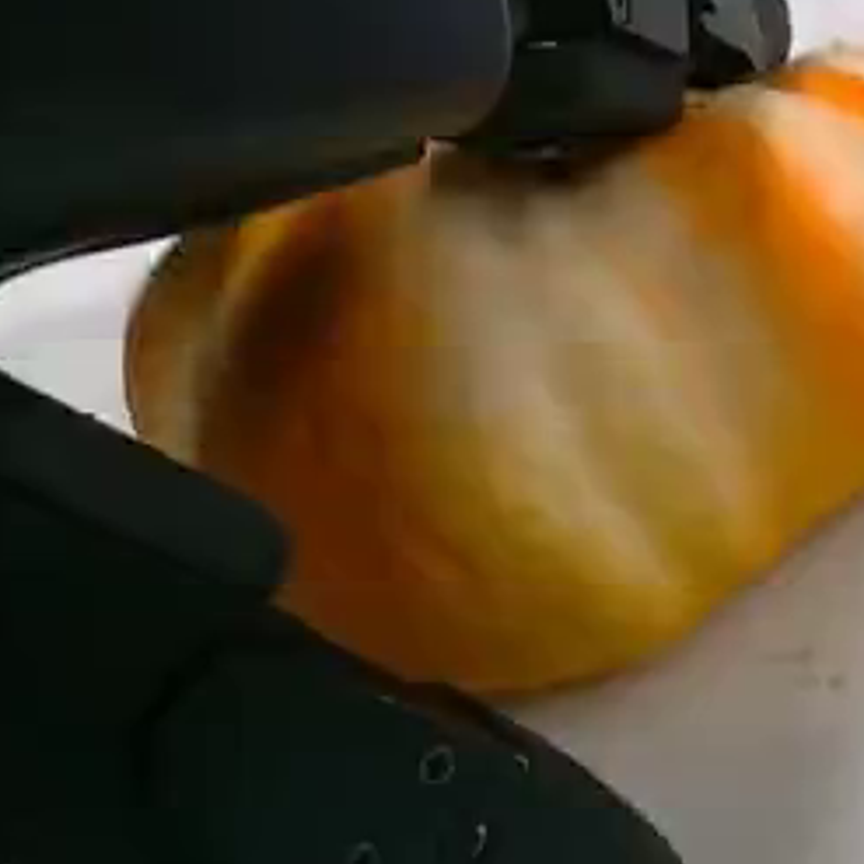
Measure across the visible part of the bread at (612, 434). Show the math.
True size ≈ 5.2 cm
Endpoints: (523, 166), (681, 641)
Size in the image = sqrt((681 - 523)^2 + (641 - 166)^2) = 501 px
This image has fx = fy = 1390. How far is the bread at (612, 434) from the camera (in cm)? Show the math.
Depth = focal length * true size / size in the image = 1390 * 5.2 / 501 = 14.4 cm
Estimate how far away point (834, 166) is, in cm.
14.2
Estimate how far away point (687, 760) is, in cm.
14.3
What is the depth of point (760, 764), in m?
0.140
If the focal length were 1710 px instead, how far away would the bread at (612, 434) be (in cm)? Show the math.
Depth = focal length * true size / size in the image = 1710 * 5.2 / 501 = 17.7 cm
